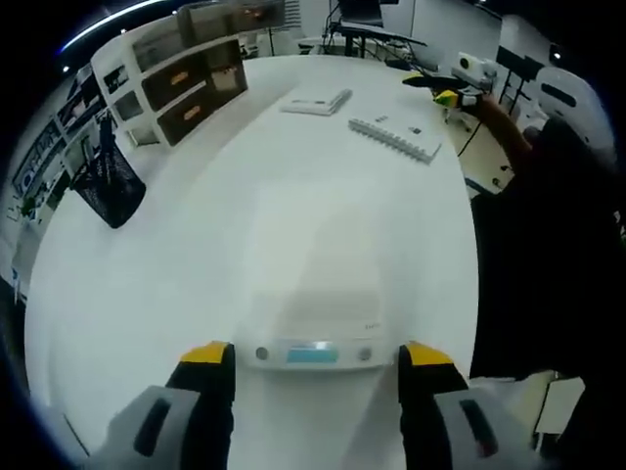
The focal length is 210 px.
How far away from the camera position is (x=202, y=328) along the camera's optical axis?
0.422ft

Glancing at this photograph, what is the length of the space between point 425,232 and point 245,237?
0.15m

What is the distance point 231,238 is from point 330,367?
12.5 centimetres

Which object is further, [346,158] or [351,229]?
[346,158]

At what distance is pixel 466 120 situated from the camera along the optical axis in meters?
1.75

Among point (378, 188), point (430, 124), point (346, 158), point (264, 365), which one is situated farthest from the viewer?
point (430, 124)

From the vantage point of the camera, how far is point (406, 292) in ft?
0.46

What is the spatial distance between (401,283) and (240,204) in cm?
15.4

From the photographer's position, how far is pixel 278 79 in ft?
1.20

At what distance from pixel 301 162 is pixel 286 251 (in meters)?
0.10

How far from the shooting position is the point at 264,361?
4.64 inches

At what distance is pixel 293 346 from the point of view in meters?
0.12

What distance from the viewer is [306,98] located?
0.873ft

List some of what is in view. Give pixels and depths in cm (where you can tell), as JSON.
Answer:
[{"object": "white case", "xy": [315, 103], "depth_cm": 25.5}, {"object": "white scale", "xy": [315, 323], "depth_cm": 13.0}, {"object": "spiral notebook", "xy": [396, 137], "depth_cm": 21.0}, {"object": "mesh pen holder", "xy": [110, 184]}, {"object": "drawer organizer", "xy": [186, 78]}]

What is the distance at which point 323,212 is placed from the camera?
172 millimetres

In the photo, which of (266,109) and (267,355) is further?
(266,109)

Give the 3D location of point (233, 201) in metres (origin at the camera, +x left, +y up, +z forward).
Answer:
(0.080, 0.045, 0.181)

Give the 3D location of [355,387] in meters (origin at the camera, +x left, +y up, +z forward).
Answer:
(-0.025, -0.089, 0.110)
